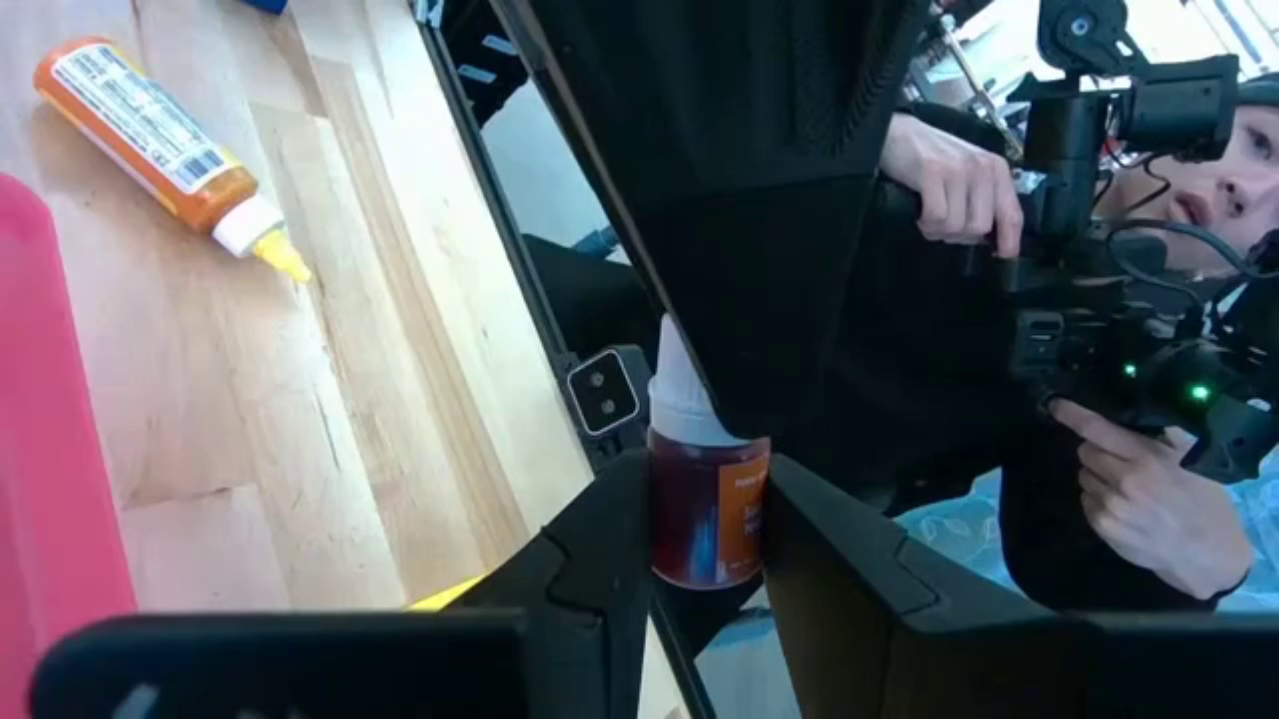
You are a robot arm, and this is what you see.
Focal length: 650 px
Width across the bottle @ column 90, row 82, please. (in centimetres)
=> around 3.3 cm
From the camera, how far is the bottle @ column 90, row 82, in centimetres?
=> around 25.4 cm
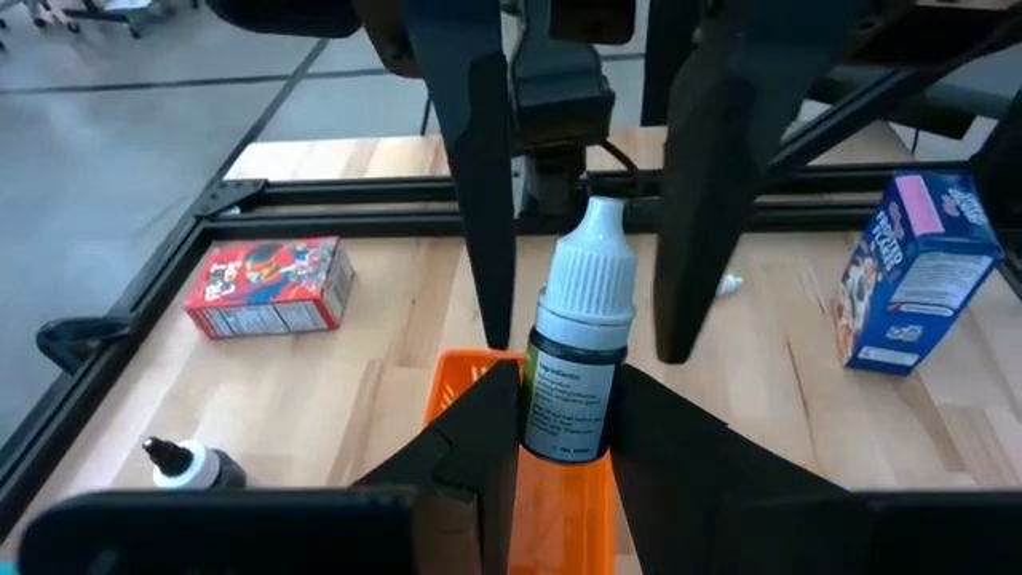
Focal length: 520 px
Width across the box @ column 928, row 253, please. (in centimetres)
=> around 7.7 cm
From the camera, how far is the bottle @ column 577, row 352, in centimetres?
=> around 8.9 cm
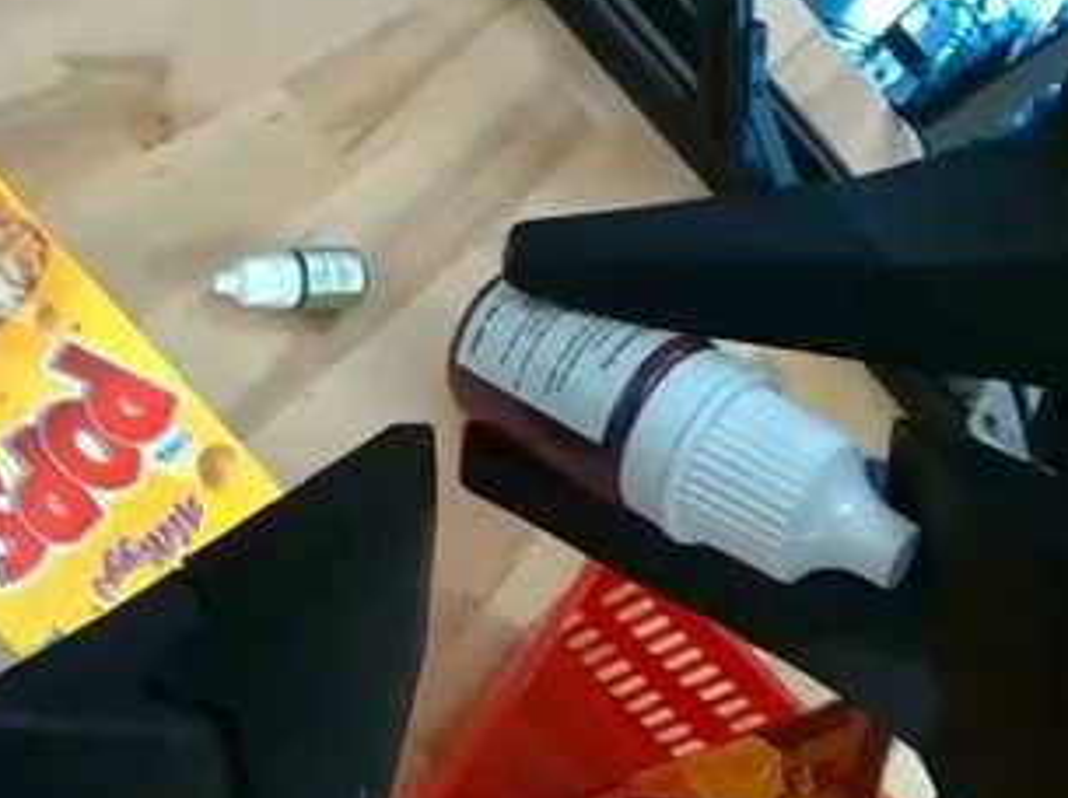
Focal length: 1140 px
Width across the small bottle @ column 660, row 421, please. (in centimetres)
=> around 1.7 cm
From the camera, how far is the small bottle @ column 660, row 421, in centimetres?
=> around 10.5 cm
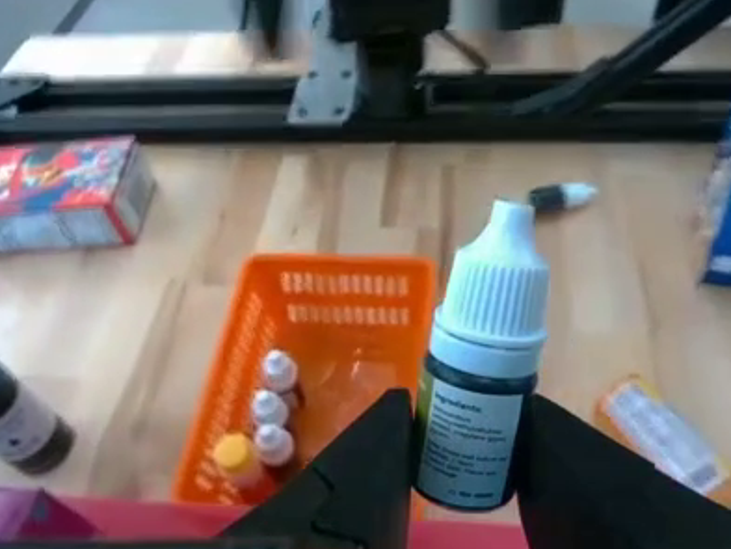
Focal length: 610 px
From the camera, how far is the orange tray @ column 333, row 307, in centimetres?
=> around 37.1 cm
